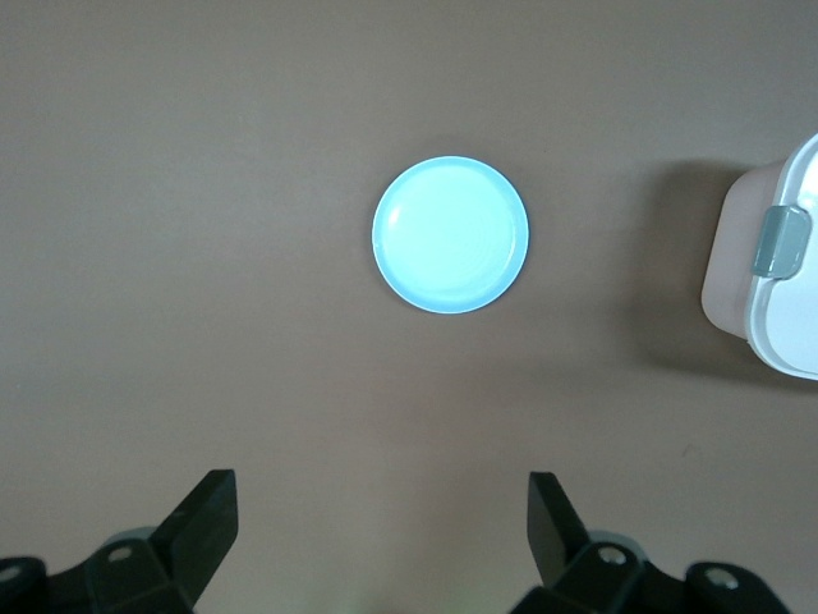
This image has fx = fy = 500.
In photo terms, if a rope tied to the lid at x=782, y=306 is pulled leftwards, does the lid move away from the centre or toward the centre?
Toward the centre
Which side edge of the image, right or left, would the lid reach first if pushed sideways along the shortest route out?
Right
